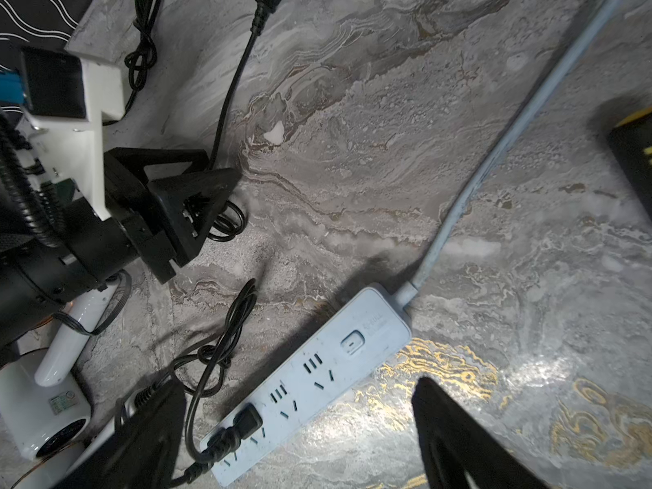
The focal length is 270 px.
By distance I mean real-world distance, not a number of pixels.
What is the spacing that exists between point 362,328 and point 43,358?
0.427 m

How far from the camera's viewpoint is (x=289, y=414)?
0.729ft

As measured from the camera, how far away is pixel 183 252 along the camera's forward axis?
200 mm

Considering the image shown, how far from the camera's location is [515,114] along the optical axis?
186mm

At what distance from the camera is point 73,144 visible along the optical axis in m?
0.133

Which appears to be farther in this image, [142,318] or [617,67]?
[142,318]

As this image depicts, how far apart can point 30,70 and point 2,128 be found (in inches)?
1.30

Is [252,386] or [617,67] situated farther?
[252,386]

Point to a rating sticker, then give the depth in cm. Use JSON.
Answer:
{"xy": [60, 399], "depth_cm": 32.4}

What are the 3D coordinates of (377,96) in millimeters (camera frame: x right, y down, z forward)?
(39, -108, 215)

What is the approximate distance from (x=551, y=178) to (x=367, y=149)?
11.7cm

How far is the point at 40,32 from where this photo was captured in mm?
371

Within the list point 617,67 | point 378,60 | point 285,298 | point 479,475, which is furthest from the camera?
point 285,298

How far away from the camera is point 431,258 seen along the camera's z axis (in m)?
0.198

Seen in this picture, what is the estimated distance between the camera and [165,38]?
0.287 metres

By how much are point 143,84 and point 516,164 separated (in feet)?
1.234

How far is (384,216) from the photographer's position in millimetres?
217

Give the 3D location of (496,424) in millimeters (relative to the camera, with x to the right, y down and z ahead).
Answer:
(114, 113, 199)
